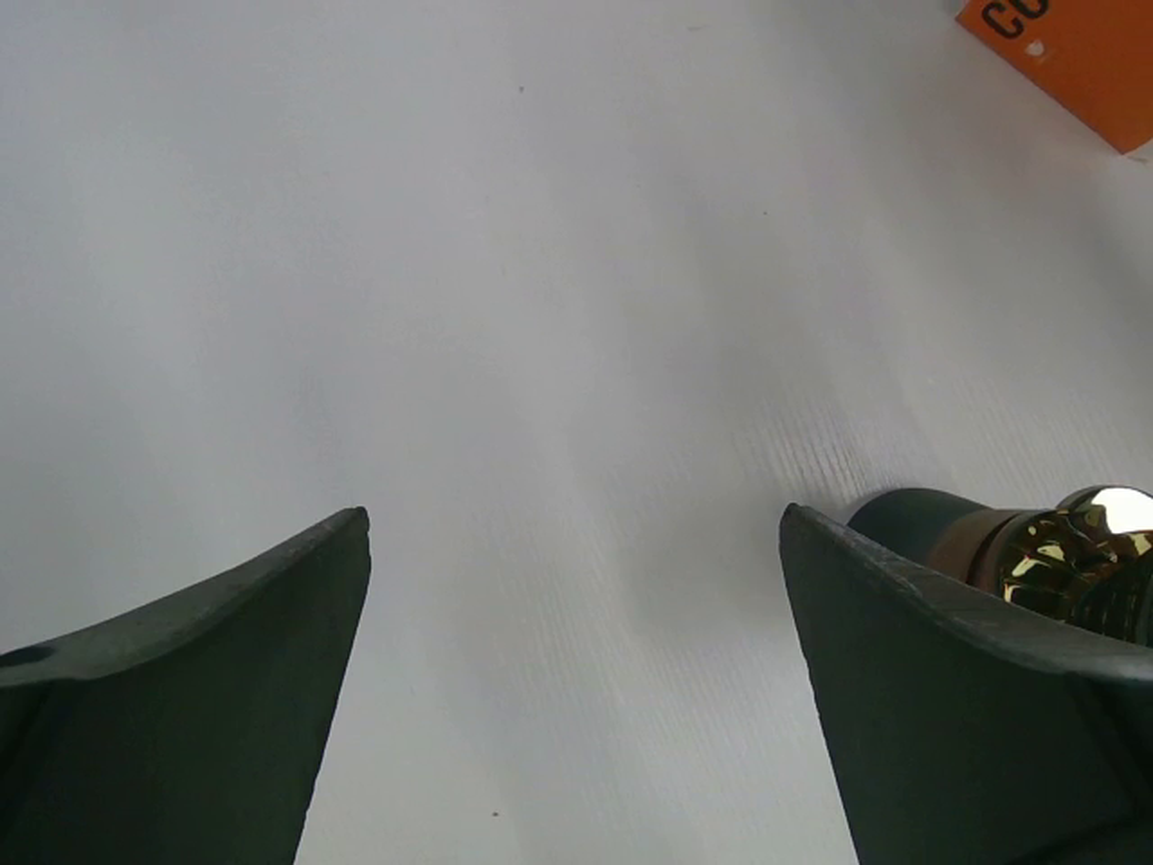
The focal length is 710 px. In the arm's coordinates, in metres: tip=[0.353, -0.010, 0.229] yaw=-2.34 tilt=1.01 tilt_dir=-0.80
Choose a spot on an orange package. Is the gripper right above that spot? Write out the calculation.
Orange package: pixel (1083, 49)
Going straight down, the gripper lands at: (557, 524)
Gap right in the picture: about 0.283 m
Gap up in the picture: about 0.251 m
Picture right, in the arm's axes = (cos(yaw), sin(yaw)) = (cos(-2.34), sin(-2.34)) = (-0.696, -0.718)
Picture up, in the arm's axes = (-sin(yaw), cos(yaw)) = (0.718, -0.696)
Move = gap right * picture right + gap up * picture up = 0.283 * (-0.696, -0.718) + 0.251 * (0.718, -0.696) = (-0.017, -0.378) m
Target = tip + move = (0.353, -0.010) + (-0.017, -0.378) = (0.336, -0.388) m
Distance to move = sqrt((-0.017)^2 + (-0.378)^2) = 0.378 m
Lined up (within 0.02 m)? 0.378 >= 0.02, so no
